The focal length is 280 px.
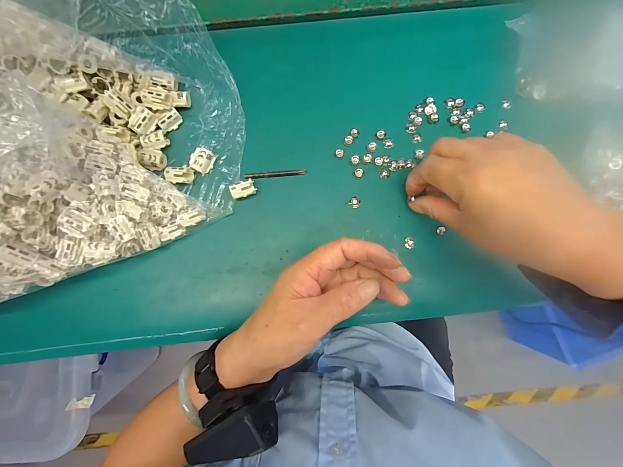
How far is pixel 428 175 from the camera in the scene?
213 mm

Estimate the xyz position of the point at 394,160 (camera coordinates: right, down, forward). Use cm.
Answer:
(8.0, -7.1, 27.1)

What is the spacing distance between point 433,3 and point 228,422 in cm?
41.4

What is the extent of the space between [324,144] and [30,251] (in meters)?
0.25

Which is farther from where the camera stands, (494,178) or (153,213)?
(153,213)

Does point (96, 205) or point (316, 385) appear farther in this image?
point (316, 385)

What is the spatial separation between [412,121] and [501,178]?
0.12 metres

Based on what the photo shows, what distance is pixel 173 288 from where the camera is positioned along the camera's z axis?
0.26 meters

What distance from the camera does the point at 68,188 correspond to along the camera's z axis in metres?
0.21

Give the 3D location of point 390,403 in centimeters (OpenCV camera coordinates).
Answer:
(7.0, 15.0, 24.9)

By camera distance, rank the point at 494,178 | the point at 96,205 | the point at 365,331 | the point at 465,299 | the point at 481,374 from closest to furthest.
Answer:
the point at 494,178, the point at 96,205, the point at 465,299, the point at 365,331, the point at 481,374

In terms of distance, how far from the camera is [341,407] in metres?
0.24

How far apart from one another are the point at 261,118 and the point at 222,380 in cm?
23.0

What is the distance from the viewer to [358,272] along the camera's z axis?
0.755 ft

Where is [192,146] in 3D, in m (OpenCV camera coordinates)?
(-0.115, -0.084, 0.271)

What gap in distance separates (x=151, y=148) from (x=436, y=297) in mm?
296

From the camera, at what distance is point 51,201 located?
212 millimetres

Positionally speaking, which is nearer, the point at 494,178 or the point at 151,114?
the point at 494,178

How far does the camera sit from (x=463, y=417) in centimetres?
21.9

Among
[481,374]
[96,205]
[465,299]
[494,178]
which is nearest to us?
[494,178]

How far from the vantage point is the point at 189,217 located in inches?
9.91

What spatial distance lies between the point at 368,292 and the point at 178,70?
25.5cm

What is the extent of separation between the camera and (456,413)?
0.22 m
